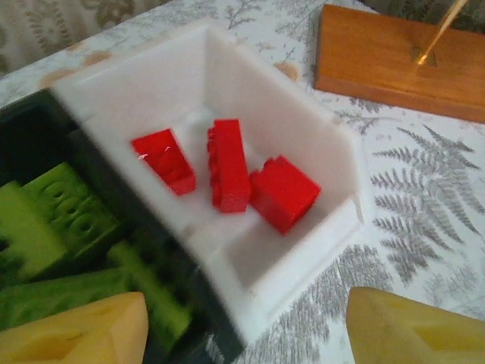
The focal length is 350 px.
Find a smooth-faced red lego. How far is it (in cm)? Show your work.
Location: (157, 149)
Opposite edges: (150, 135), (182, 194)
Size in pixels = sqrt((182 - 150)**2 + (194 - 135)**2) = 67 px
True size ~ 4.9 cm
Distance from the camera = focal length * true size / size in pixels = 350 * 4.9 / 67 = 25.6 cm
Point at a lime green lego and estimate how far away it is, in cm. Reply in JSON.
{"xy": [19, 305], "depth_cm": 17.6}
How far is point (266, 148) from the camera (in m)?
0.269
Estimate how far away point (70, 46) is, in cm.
33.1
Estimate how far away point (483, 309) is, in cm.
23.6
